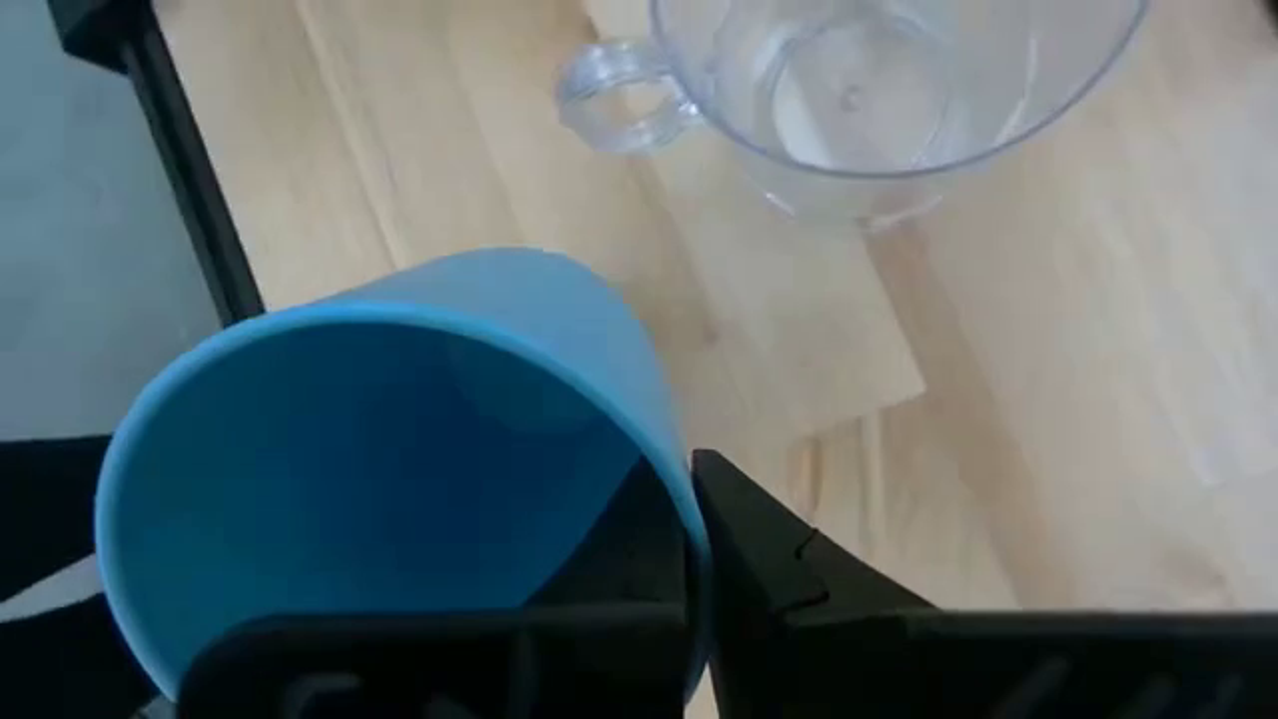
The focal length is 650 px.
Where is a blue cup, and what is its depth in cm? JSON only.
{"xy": [374, 456], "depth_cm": 13.4}
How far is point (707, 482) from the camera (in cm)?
9.0
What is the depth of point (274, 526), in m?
0.108
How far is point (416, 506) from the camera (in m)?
0.137
